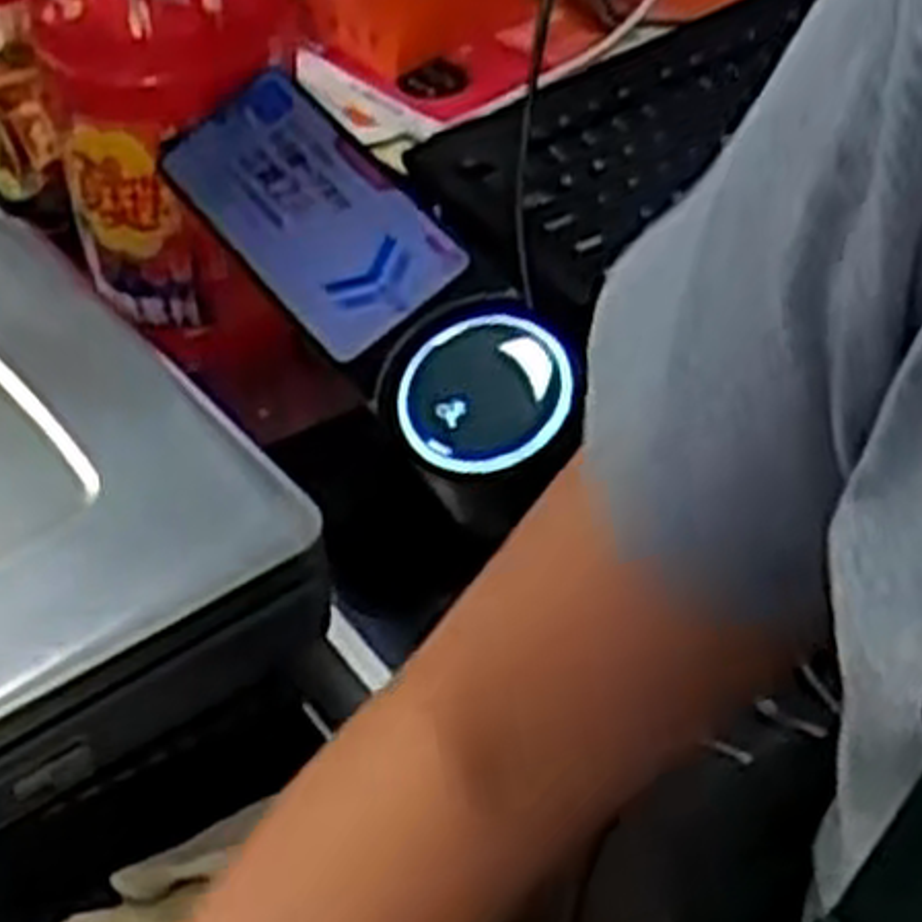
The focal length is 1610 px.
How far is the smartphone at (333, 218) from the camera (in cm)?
70.6
